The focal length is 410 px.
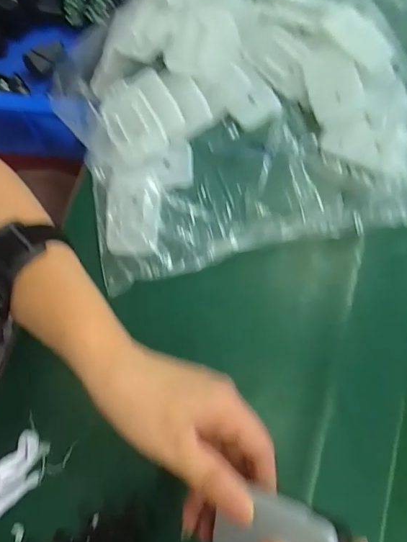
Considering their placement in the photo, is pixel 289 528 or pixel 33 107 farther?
pixel 33 107

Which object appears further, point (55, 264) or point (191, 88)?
point (191, 88)

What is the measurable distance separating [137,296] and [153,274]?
43 millimetres

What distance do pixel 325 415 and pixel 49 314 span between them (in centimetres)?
24.7

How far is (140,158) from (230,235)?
10.4 cm

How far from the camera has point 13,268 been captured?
25.3 cm

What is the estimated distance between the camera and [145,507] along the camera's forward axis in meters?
0.299

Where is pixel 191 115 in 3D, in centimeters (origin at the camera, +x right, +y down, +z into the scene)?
(-1.3, -13.9, 36.4)

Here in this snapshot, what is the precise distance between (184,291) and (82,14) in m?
0.556

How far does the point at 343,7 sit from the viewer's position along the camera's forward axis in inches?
14.33

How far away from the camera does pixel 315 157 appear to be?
37.0cm

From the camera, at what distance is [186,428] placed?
0.228 metres

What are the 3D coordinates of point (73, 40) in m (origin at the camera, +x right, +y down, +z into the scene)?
(-0.219, -0.388, 0.655)

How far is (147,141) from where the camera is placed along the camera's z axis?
1.177ft

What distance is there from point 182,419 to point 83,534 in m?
0.145

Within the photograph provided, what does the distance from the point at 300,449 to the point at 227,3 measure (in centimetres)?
39.2

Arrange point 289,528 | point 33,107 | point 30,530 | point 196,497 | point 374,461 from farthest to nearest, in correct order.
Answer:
point 33,107, point 374,461, point 30,530, point 196,497, point 289,528

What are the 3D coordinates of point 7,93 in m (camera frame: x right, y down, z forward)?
(-0.242, -0.218, 0.472)

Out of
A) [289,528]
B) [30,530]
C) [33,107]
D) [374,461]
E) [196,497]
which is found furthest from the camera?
[33,107]

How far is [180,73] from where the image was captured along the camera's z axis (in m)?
0.365

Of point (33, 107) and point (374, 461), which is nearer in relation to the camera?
point (374, 461)

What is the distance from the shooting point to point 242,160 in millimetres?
360

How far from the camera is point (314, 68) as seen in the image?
370 mm
